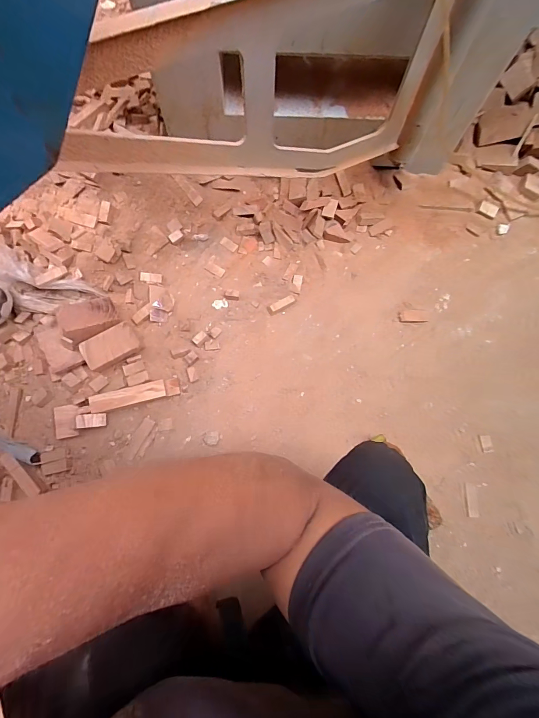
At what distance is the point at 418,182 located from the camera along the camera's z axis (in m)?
0.938

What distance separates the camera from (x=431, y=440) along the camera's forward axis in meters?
0.802

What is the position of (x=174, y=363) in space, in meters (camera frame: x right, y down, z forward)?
(-0.244, 0.012, 0.875)

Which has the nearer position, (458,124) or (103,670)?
(103,670)

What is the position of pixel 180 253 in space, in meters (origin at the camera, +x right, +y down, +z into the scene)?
(-0.252, -0.299, 0.962)

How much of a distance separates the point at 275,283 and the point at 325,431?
1.393ft

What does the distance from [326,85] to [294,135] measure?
0.397 feet

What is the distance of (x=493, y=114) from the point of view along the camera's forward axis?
2.967ft

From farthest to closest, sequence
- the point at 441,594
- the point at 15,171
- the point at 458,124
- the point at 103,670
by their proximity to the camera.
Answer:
the point at 458,124
the point at 103,670
the point at 441,594
the point at 15,171

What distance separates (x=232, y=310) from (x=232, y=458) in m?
0.729

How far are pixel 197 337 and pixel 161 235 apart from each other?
307 mm

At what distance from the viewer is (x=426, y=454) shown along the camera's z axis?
0.794m

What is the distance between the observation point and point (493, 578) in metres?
0.742

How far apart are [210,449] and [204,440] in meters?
0.025

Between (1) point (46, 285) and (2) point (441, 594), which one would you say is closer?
(2) point (441, 594)

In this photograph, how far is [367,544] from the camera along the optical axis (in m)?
0.218

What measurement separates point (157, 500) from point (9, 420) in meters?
0.888

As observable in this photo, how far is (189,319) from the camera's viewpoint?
3.001 ft

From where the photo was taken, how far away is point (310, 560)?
8.59 inches

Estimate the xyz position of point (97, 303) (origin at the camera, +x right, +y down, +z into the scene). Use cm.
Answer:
(-43.1, -14.0, 85.0)

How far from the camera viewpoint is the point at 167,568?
16.8 cm

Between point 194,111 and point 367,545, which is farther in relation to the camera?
point 194,111

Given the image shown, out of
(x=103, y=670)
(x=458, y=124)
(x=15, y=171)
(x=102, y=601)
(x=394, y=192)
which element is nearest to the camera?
(x=15, y=171)
